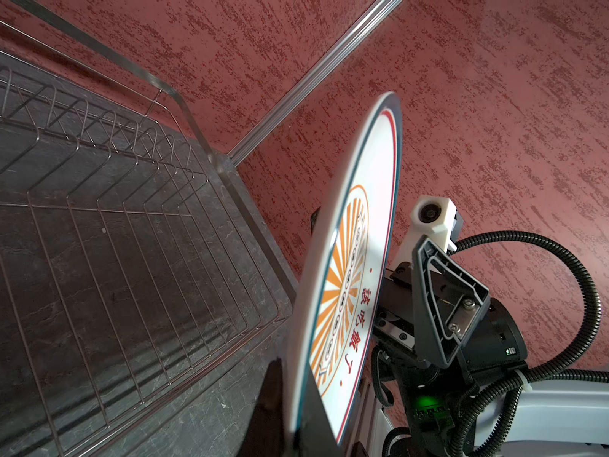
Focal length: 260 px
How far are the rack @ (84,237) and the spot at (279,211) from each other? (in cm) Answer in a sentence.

The 3D distance between the rack @ (84,237) and the spot at (279,211) comes to 55.7 cm.

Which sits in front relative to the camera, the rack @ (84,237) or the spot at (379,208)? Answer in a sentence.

Depth-wise, of the rack @ (84,237) and the spot at (379,208), the nearer is the spot at (379,208).

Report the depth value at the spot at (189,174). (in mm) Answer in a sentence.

The range from the camera to the spot at (189,174) is 532 mm.

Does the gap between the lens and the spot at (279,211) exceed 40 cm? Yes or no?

yes

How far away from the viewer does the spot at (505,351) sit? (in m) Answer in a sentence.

The depth of the spot at (505,351) is 0.248 m.

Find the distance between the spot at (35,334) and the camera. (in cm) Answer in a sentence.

The depth of the spot at (35,334) is 19.6 cm.

